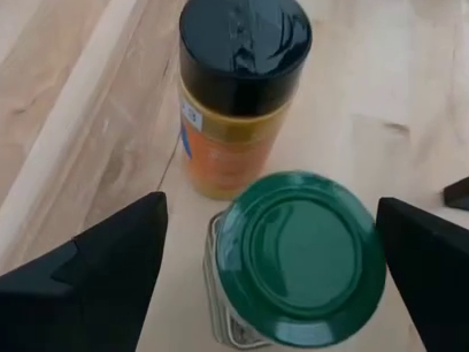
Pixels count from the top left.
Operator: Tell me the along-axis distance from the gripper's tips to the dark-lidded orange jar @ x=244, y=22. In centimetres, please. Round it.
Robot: 3 centimetres
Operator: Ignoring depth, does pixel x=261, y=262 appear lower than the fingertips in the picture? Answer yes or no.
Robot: Yes
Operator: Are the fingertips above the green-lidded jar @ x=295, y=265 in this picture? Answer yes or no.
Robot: Yes
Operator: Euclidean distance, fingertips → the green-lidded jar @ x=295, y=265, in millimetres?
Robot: 19 millimetres
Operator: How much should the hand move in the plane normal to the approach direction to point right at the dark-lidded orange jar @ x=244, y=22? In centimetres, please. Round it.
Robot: 1 centimetre to the left, 5 centimetres up
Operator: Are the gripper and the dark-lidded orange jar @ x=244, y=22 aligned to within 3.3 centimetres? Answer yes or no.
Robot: No
